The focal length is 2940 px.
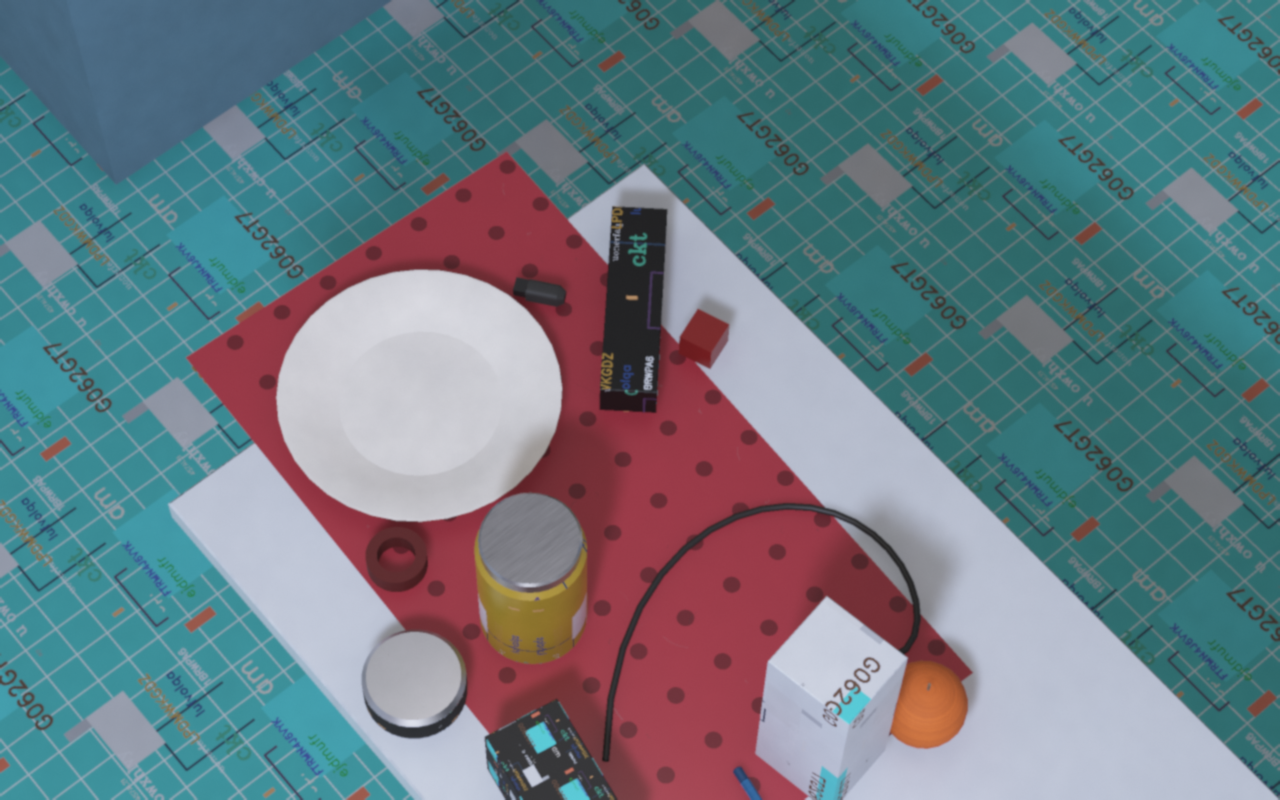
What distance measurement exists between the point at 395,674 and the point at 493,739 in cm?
11.4

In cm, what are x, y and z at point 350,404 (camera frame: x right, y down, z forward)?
(-24.9, 0.4, 252.7)

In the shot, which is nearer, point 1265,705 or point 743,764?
point 743,764

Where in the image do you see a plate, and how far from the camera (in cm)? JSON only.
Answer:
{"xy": [419, 395], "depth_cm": 253.2}

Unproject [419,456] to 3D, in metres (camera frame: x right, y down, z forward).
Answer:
(-0.188, 0.048, 2.504)

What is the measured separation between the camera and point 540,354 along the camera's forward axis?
2.54 meters

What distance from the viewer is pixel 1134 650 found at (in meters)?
3.38

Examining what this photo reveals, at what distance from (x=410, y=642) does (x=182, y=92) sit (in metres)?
1.39

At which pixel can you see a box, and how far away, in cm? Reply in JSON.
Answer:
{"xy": [829, 702], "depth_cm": 220.0}

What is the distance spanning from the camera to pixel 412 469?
8.197 ft

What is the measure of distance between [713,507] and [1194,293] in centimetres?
129.1

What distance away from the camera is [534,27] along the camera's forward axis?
3773 mm

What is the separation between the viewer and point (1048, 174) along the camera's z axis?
3.68 m

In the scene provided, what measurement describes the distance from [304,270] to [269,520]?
115.5 centimetres

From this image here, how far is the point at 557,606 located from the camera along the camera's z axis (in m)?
2.33

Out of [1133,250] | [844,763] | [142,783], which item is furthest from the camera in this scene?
[1133,250]

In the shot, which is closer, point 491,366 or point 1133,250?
point 491,366

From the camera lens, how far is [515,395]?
2529 mm

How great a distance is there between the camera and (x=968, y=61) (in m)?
3.76
